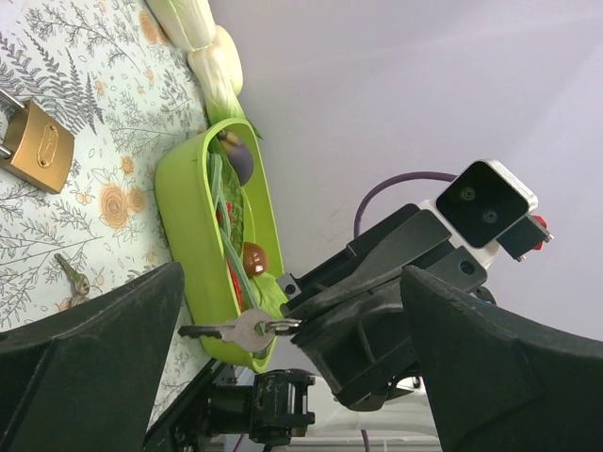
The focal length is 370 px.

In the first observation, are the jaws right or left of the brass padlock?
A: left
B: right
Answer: B
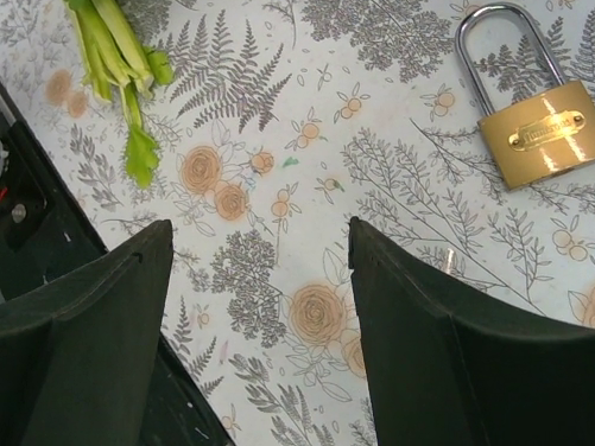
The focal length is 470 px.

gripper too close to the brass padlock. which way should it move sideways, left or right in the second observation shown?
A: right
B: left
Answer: B
